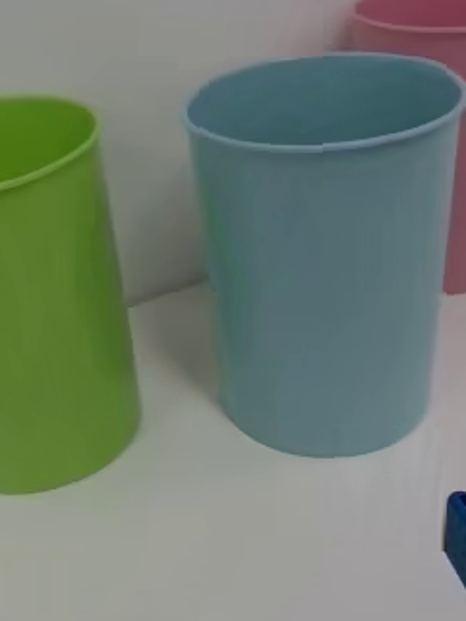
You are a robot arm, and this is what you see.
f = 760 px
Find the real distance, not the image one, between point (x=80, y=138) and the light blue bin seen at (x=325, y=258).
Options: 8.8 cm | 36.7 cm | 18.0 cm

18.0 cm

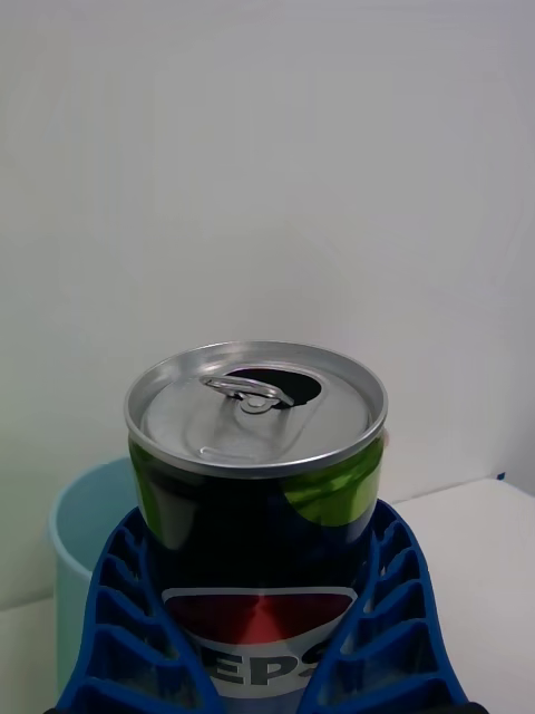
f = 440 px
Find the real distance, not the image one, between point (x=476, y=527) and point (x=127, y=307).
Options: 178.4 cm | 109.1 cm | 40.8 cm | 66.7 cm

66.7 cm

